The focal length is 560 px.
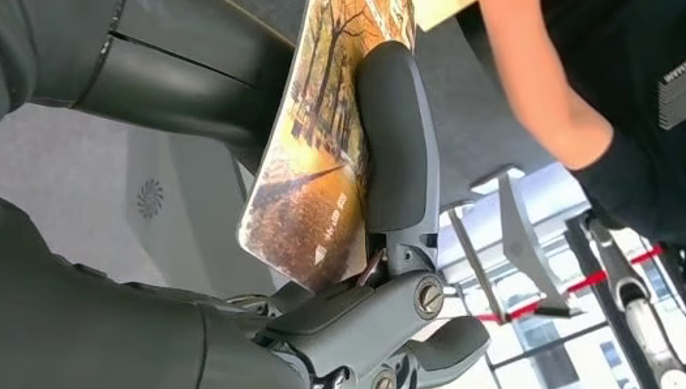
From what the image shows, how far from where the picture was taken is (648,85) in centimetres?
80.5

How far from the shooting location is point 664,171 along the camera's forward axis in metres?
0.794

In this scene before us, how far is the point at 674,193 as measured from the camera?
795 mm

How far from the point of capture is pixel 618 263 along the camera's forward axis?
1.806m

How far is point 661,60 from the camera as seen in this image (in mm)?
799

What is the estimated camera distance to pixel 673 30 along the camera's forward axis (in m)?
0.800

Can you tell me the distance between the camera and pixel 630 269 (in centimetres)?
177.9

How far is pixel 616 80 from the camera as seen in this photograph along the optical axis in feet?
2.740

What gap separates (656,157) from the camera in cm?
79.8
